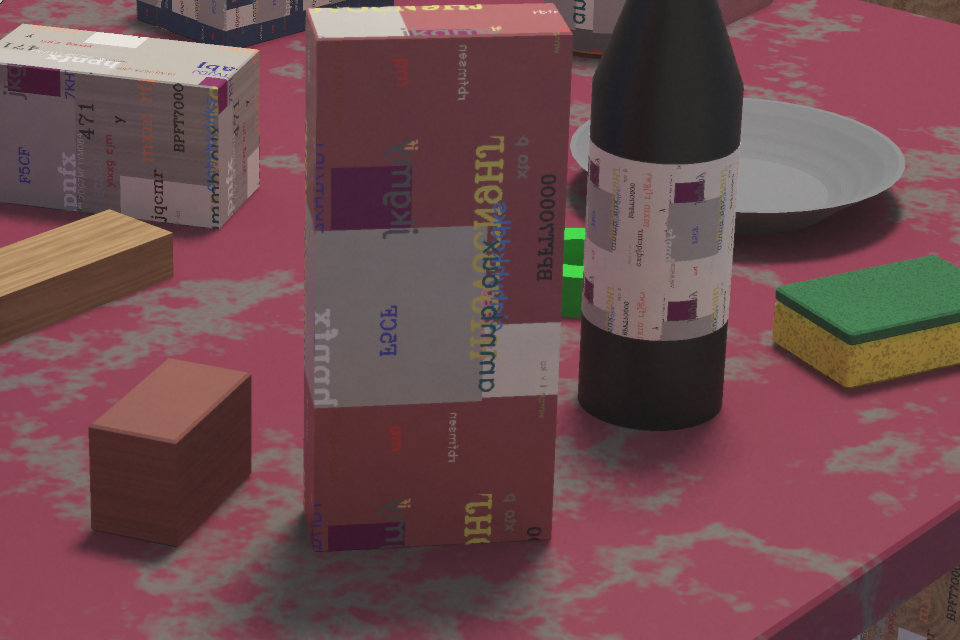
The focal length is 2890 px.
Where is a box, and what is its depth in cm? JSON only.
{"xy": [128, 125], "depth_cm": 134.8}
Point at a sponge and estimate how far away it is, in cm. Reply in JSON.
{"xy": [873, 321], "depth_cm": 121.3}
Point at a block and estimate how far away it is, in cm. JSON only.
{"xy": [170, 452], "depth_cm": 105.2}
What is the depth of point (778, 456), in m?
1.153
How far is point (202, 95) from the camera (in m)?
1.332
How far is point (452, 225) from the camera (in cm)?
102.4
